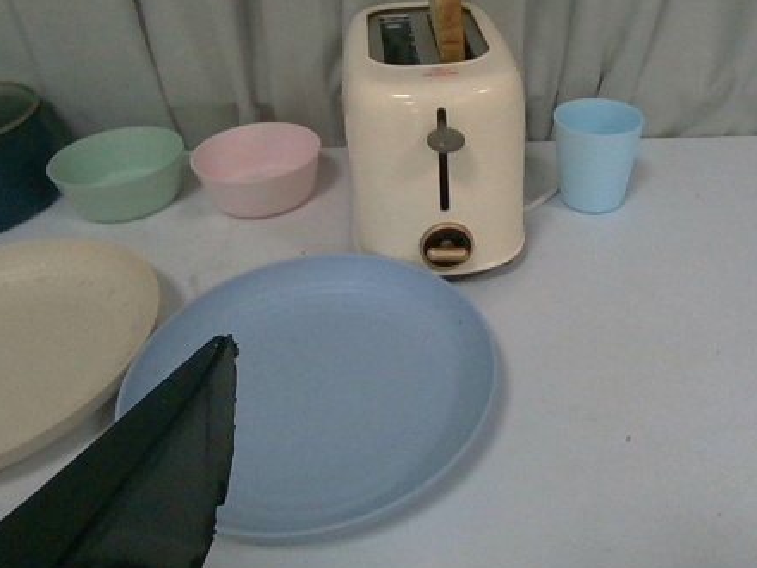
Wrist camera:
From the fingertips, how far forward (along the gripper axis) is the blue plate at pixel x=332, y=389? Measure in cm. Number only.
23.3

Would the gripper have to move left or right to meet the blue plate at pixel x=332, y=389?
left

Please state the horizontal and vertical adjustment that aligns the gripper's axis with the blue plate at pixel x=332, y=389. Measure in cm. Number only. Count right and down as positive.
[-7.2, 25.8]

